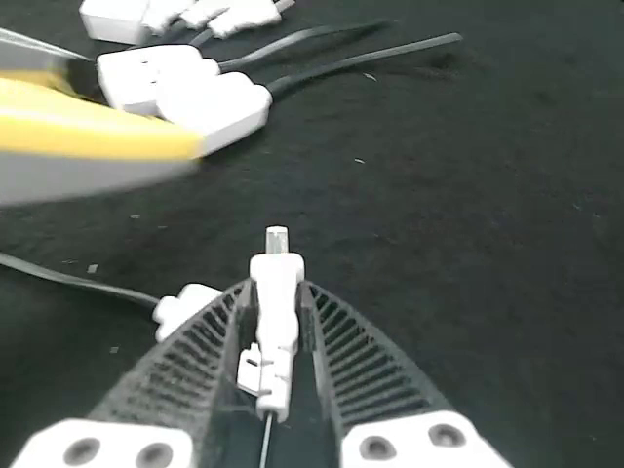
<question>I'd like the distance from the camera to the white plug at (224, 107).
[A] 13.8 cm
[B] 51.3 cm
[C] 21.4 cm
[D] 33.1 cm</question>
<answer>[C] 21.4 cm</answer>
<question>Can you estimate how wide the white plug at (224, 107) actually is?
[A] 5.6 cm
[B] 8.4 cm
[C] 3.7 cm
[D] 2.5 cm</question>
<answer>[C] 3.7 cm</answer>
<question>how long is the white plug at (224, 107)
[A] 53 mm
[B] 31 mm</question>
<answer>[A] 53 mm</answer>
